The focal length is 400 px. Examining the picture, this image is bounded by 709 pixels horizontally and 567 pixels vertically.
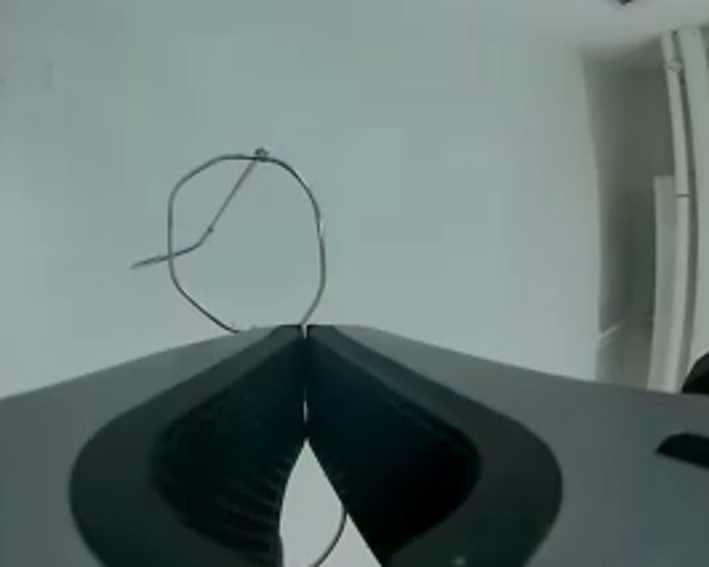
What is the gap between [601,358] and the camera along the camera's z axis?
4.661 ft

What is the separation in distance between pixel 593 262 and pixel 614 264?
16.8 centimetres

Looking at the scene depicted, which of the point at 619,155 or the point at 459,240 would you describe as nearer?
the point at 459,240

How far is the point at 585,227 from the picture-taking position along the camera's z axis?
121.5cm

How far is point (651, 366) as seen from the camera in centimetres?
136.5

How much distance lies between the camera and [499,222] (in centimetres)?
99.2

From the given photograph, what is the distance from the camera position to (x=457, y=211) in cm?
91.1

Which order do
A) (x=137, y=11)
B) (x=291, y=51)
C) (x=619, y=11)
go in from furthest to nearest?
(x=619, y=11) → (x=291, y=51) → (x=137, y=11)

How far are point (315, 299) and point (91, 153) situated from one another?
1.499ft

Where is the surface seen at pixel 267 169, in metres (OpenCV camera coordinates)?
(-0.151, -0.193, 0.671)

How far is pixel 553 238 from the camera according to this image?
112.6 cm

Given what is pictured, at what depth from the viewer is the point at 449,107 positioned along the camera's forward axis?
84.2 cm

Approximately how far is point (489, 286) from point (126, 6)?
3.246 ft

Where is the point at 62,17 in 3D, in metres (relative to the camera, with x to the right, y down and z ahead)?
(-0.465, -0.379, 0.435)

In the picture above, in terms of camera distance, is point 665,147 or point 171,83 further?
point 665,147

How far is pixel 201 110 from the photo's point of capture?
59.0cm

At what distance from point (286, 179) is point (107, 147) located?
30.9cm

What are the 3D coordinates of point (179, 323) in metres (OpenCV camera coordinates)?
(-0.285, 0.078, 0.663)

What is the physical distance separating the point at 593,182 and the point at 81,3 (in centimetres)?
144.6

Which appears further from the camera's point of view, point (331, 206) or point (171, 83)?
point (331, 206)

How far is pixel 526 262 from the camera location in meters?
1.078

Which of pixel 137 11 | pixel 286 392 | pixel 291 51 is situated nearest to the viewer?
pixel 286 392

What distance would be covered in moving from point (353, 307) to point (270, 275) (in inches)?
7.27
